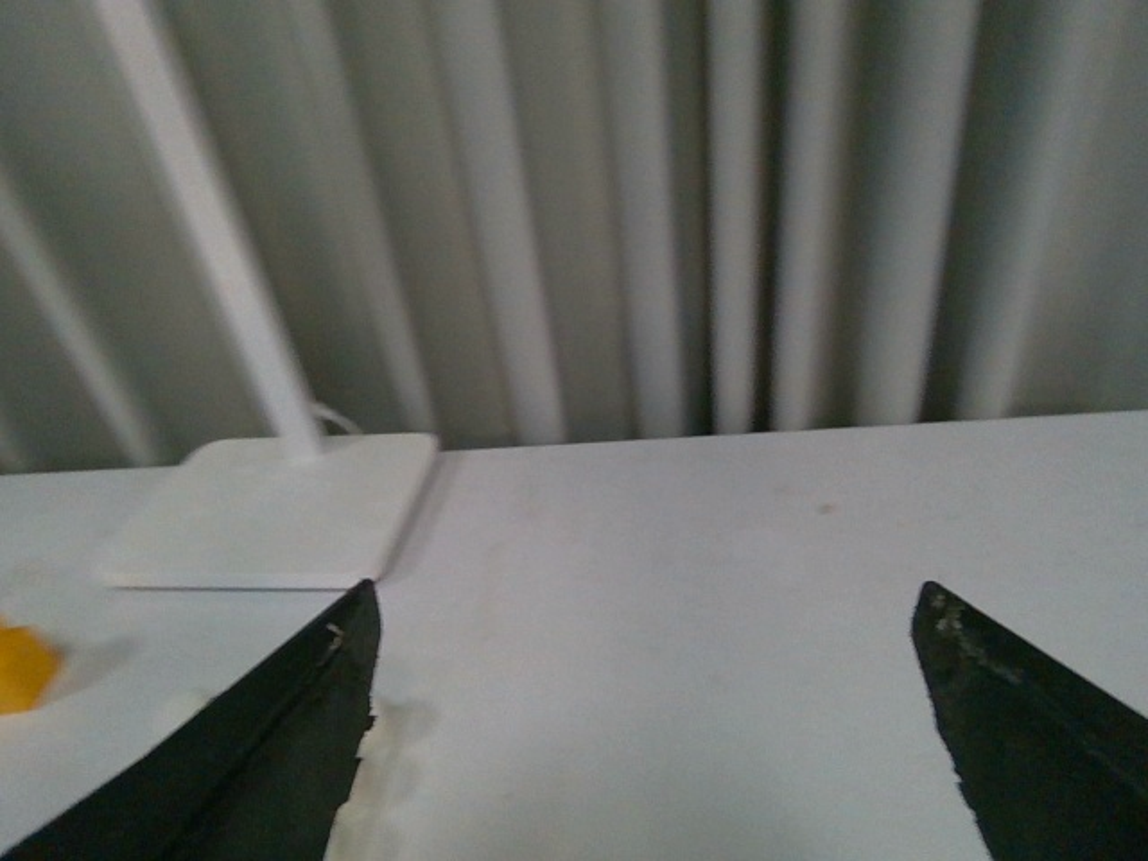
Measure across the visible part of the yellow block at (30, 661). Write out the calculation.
True size ≈ 4.6 cm
Edge pixels: (30, 628), (30, 709)
Size in the image = 709 - 628 = 81 px
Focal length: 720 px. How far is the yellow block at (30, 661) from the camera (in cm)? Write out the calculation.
Depth = focal length · true size / size in the image = 720 · 4.6 / 81 = 40.9 cm
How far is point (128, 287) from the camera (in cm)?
56.3
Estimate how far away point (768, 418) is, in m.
0.59
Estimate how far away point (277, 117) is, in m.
0.50
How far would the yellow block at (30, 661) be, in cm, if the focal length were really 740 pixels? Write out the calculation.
Depth = focal length · true size / size in the image = 740 · 4.6 / 81 = 42.0 cm
